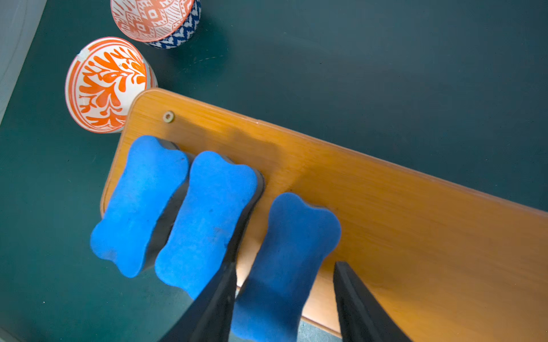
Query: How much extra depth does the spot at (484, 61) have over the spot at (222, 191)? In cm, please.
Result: Estimated 14.4cm.
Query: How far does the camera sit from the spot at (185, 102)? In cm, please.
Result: The depth is 12.9cm.
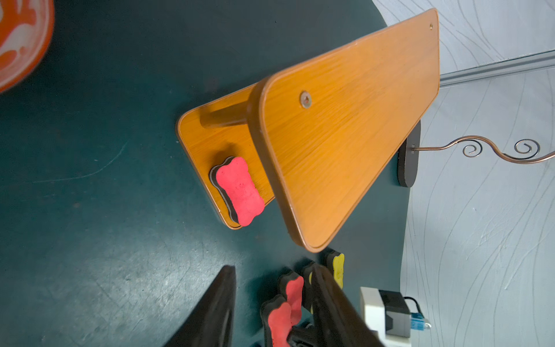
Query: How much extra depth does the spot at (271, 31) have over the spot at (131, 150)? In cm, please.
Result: Estimated 8.4cm.
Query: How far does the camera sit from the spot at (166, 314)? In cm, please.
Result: The depth is 19.6cm.
